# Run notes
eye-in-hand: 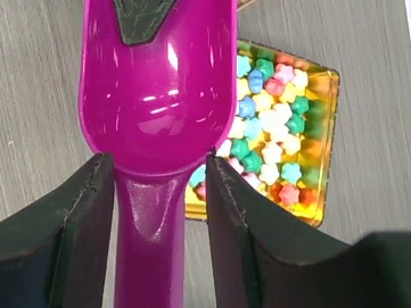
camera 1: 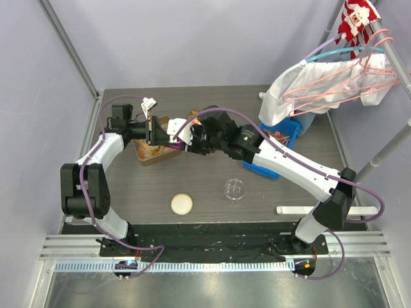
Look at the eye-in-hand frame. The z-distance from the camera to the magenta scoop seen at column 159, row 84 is 7 in.
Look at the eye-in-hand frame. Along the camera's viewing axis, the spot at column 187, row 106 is 7 in out.
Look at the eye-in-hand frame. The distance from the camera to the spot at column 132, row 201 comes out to 6 in.
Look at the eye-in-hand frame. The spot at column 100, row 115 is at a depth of 6 in.
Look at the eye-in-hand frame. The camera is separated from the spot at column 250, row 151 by 18 in.
